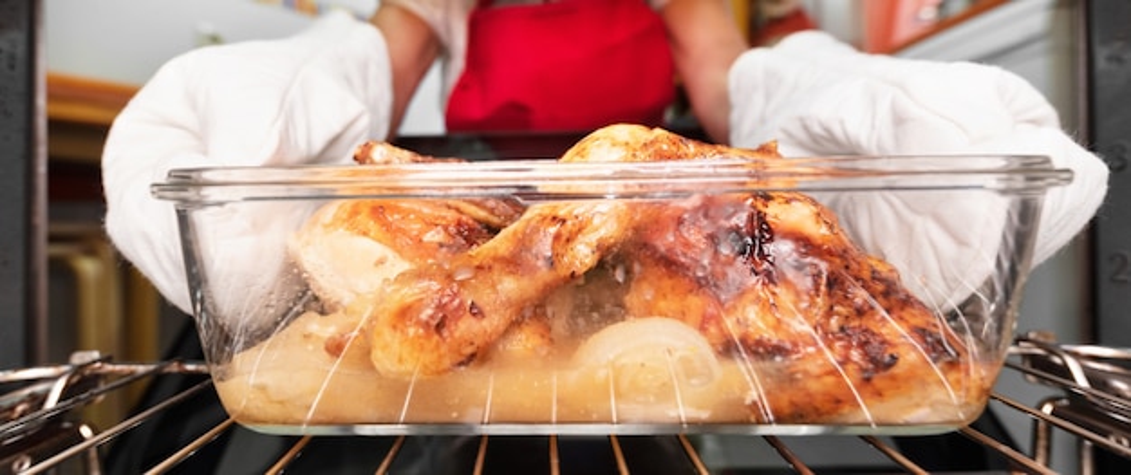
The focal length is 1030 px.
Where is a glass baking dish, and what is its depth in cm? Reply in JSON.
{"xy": [609, 291], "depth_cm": 39.5}
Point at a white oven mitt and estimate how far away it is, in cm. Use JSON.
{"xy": [915, 121], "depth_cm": 50.7}
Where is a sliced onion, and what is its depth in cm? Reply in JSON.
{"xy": [649, 358], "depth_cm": 37.9}
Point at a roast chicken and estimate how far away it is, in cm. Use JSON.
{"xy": [658, 271], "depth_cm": 39.5}
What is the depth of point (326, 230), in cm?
41.9
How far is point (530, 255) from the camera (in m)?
0.393
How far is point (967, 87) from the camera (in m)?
0.496
